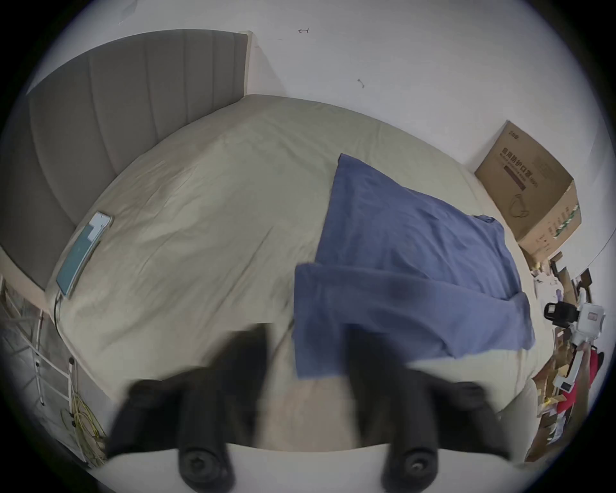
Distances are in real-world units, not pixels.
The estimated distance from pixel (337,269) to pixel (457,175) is 83.4 cm.
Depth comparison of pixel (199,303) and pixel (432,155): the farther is pixel (432,155).
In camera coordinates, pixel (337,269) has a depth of 21.2 cm.
